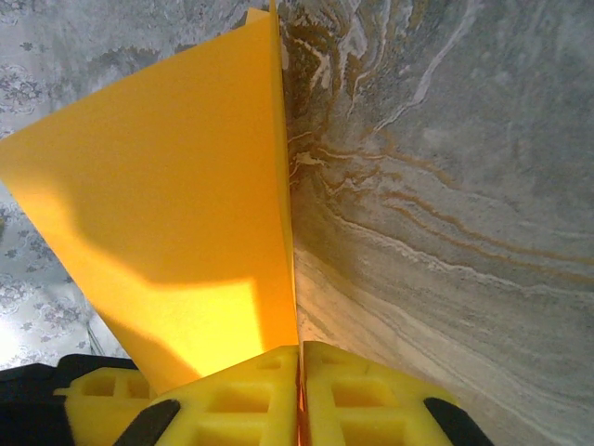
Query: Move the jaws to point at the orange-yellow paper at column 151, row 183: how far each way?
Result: 4.4 cm to the left and 3.7 cm up to line up with the orange-yellow paper.
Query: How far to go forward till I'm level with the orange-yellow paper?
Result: 3.3 cm or so.
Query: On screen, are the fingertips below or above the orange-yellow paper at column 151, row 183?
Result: The fingertips appear below the orange-yellow paper at column 151, row 183 in the shot.
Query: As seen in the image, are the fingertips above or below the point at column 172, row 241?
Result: In the image, the fingertips are below the point at column 172, row 241.
